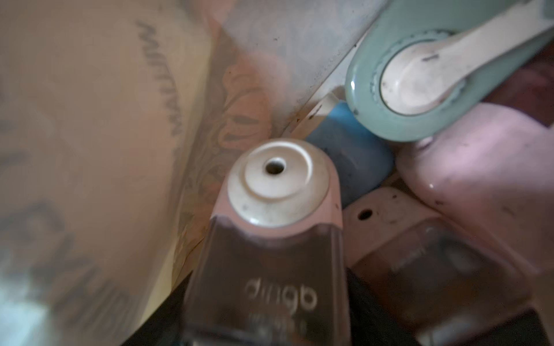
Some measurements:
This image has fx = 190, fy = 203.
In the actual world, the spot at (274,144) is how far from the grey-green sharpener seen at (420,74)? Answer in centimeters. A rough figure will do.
6 centimeters.

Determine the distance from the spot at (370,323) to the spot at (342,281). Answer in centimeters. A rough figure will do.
2 centimeters.

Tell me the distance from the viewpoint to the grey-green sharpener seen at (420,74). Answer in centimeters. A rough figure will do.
7 centimeters.

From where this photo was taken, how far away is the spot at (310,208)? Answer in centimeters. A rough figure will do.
8 centimeters.

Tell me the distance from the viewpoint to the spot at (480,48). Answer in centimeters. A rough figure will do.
6 centimeters.

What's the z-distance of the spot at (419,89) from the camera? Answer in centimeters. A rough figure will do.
8 centimeters.

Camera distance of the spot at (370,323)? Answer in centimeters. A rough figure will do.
7 centimeters.

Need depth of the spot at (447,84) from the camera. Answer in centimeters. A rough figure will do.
7 centimeters.

